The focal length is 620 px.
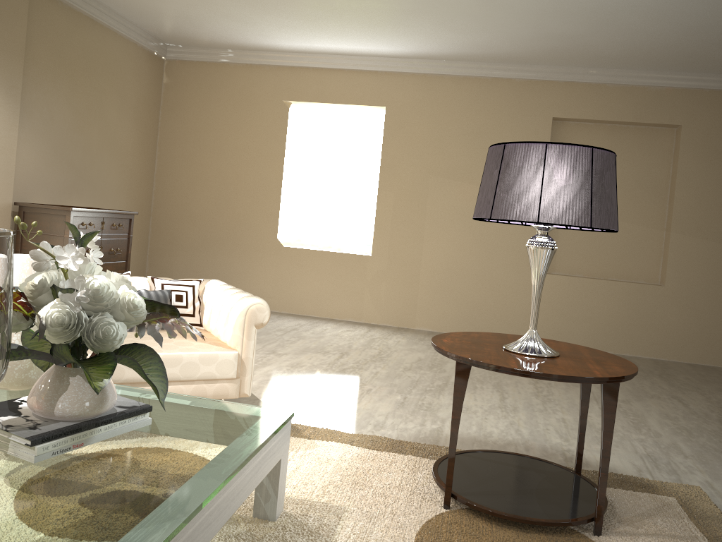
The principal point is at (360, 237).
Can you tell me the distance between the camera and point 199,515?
1.23 metres

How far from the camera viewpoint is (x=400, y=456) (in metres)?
2.38

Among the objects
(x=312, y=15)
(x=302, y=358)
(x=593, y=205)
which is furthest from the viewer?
(x=312, y=15)

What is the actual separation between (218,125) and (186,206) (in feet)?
2.69

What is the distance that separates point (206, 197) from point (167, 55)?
1399 millimetres

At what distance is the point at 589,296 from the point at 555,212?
145 inches

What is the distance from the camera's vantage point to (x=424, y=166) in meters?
5.52

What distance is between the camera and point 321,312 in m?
5.69

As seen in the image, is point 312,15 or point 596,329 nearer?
point 312,15

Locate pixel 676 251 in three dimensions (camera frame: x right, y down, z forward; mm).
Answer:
(2603, 116, 5151)

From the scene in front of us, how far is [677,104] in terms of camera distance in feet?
16.9

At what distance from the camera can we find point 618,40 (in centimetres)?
448

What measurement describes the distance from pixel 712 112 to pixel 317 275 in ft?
11.8

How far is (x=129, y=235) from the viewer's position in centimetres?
481

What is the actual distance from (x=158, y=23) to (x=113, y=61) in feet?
1.61

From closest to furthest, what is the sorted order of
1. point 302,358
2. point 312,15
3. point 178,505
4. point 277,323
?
point 302,358, point 312,15, point 277,323, point 178,505

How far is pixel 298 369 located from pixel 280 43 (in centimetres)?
304

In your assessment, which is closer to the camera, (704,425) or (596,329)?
(704,425)

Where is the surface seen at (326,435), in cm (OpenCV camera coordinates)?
(-14, 80, 253)

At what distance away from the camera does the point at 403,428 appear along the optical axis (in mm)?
2763

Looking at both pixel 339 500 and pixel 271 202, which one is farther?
pixel 271 202

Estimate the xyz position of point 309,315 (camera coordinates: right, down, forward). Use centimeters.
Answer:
(-47, 71, 571)

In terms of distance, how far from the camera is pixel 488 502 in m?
1.95
